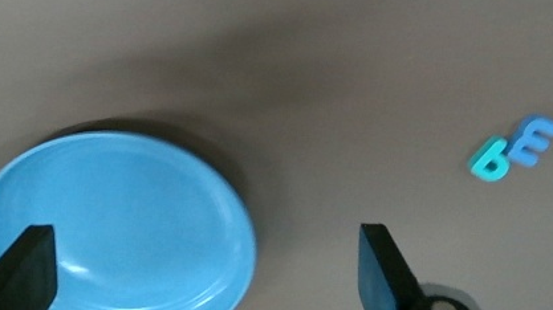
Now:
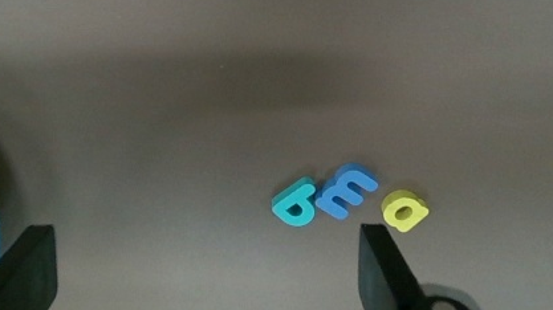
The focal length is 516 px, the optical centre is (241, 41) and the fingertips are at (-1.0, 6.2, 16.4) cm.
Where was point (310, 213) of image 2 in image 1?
[505, 167]
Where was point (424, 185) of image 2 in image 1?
out of view
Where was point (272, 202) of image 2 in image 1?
[469, 164]
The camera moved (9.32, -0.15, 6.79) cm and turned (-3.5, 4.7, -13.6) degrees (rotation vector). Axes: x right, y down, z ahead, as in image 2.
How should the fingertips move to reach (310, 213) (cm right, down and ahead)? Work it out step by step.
Same point in image 1: (505, 167)
Lens distortion: small
With the camera's turn undone = (505, 167) rotated by (3.5, -4.7, 13.6) degrees = (419, 181)
Disparity in x = 419 - 310 = 109 px
Pixels from centre = 419 - 241 = 178 px
Depth = (focal length * move right - pixels from centre * move ahead) / disparity = (516 * 9.32 - 178 * 6.79) / 109 = (4809.12 - 1208.62) / 109 = 3600.5 / 109 = 33.0 cm
Right of the camera = (x - centre x) * depth / focal length = (310 - 241) * 33.0 / 516 = 4.4 cm
Down from the camera = (y - centre y) * depth / focal length = (213 - 41) * 33.0 / 516 = 11.0 cm
Offset = (right, down, depth) - fingertips = (4.4, 11.0, 33.0) - (-1.0, 6.2, 16.4) = (5.4, 4.8, 16.6) cm
Between the fingers? no
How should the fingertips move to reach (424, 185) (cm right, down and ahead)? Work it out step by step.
Same point in image 1: out of view, so can't triangulate
Estimated depth ~ 32.1 cm
Right of the camera = (x - centre x) * depth / focal length = (424 - 241) * 32.1 / 516 = 11.4 cm
Down from the camera = (y - centre y) * depth / focal length = (185 - 41) * 32.1 / 516 = 9.0 cm
Offset = (right, down, depth) - fingertips = (11.4, 9.0, 32.1) - (-1.0, 6.2, 16.4) = (12.4, 2.8, 15.7) cm
Between the fingers? no
